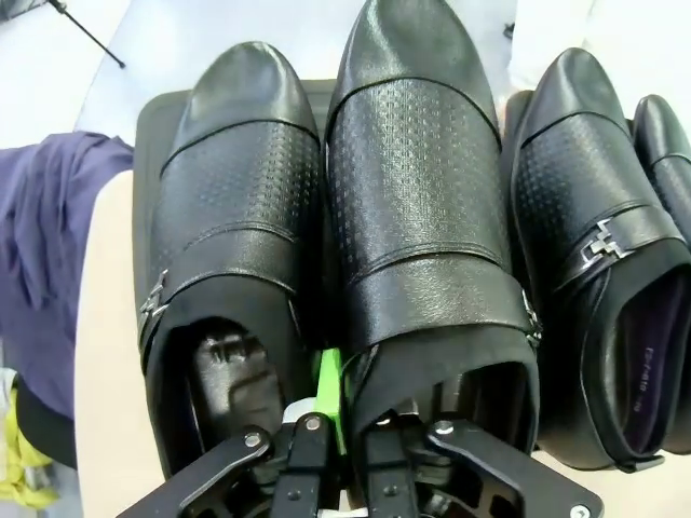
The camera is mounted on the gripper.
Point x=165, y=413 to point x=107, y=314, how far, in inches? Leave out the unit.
8.6
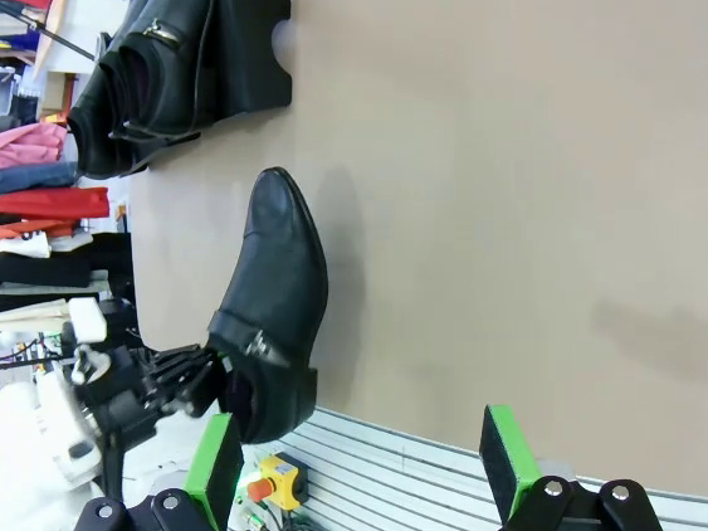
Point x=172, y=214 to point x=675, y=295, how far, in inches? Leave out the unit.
29.1
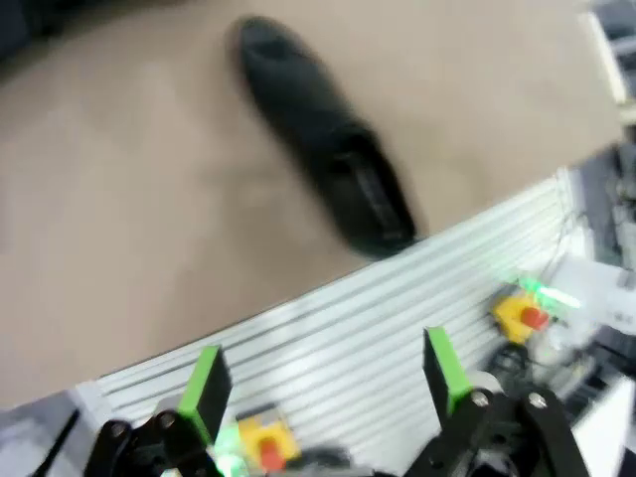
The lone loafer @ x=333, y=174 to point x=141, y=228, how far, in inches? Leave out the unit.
7.8
